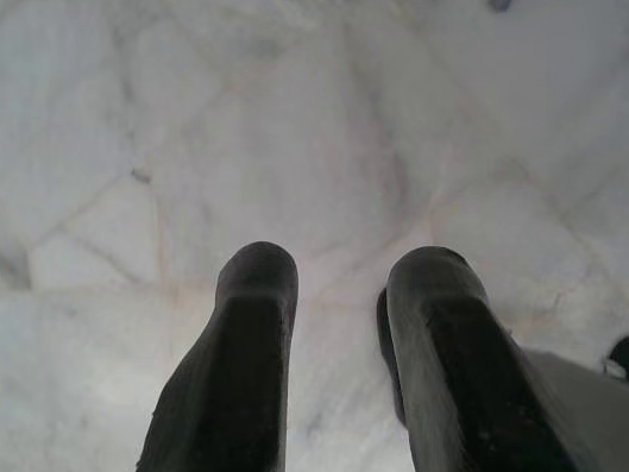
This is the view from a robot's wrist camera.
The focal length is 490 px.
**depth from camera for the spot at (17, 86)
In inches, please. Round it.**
~27 in.

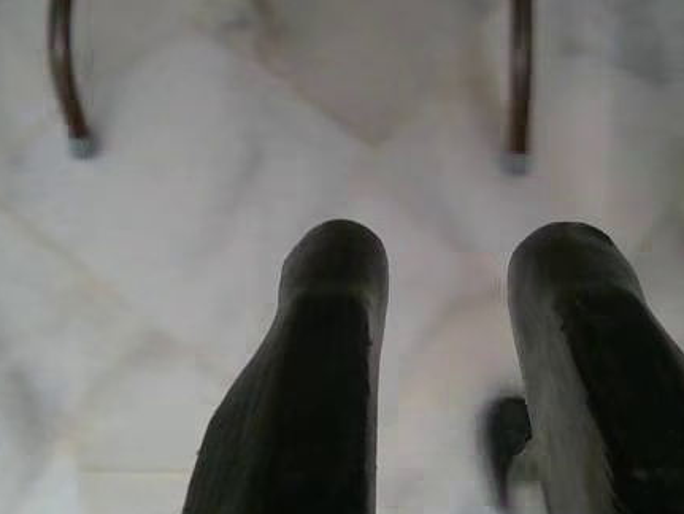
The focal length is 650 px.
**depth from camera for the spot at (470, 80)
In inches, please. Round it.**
~25 in.

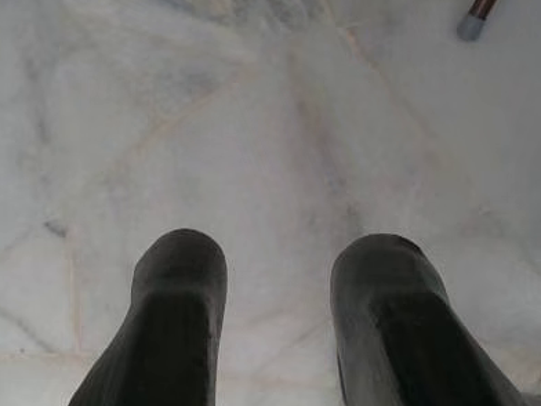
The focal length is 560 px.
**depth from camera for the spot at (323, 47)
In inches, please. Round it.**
~26 in.

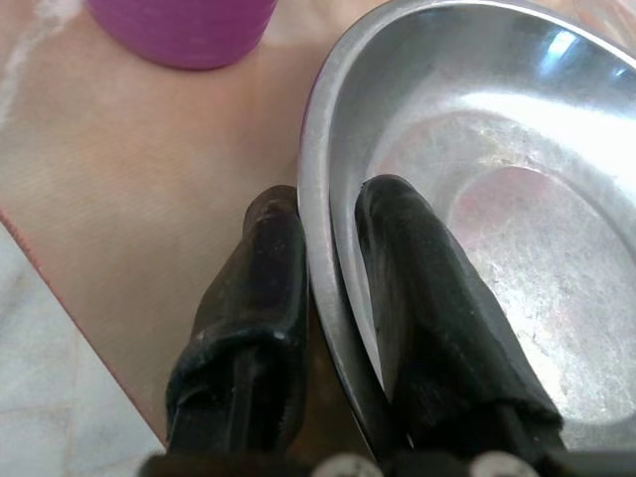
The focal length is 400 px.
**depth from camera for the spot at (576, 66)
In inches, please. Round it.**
~6 in.

